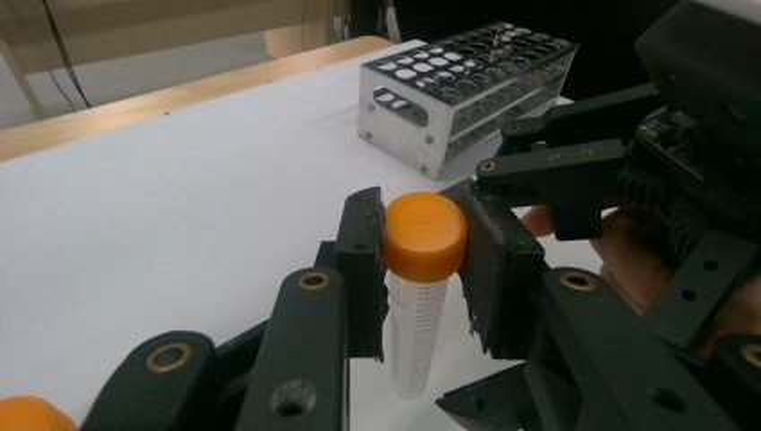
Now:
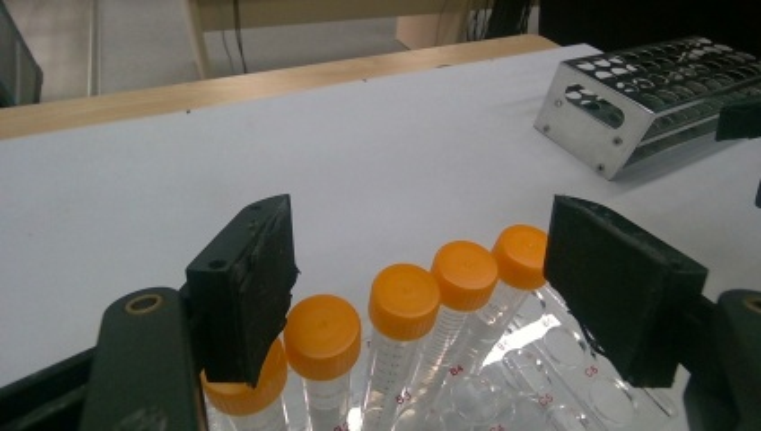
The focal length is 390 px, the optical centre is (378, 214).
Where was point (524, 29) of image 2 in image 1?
[385, 28]
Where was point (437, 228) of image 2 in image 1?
[234, 282]
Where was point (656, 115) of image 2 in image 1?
[454, 109]
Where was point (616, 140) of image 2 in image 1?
[428, 139]
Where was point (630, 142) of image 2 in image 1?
[441, 139]
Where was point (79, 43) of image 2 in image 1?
out of view
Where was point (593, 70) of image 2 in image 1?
[393, 70]
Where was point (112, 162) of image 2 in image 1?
out of view
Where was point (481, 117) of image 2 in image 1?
[302, 134]
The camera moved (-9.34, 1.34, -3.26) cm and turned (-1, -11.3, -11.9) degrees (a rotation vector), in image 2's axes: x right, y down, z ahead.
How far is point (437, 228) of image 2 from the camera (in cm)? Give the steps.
Same point in image 1: (234, 282)
Lens distortion: small
With the camera's turn undone = (234, 282) rotated by (1, 11.3, 11.9) degrees = (307, 250)
Parallax in x = 307 − 437 = -130 px
Pixels from centre = 307 − 378 = -71 px
Depth = (focal length × move right − pixels from centre × move ahead) / parallax = (390 × (-9.34) − (-71) × (-3.26)) / (-130) = (-3642.6 − 231.46) / (-130) = -3874.06 / (-130) = 29.8 cm
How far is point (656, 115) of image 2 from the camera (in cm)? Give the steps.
Same point in image 1: (454, 109)
Lens distortion: small
With the camera's turn undone = (454, 109) rotated by (1, 11.3, 11.9) degrees = (561, 122)
Parallax in x = 561 − 656 = -95 px
Pixels from centre = 561 − 378 = 183 px
Depth = (focal length × move right − pixels from centre × move ahead) / parallax = (390 × (-9.34) − 183 × (-3.26)) / (-95) = (-3642.6 − (-596.58)) / (-95) = -3046.02 / (-95) = 32.1 cm
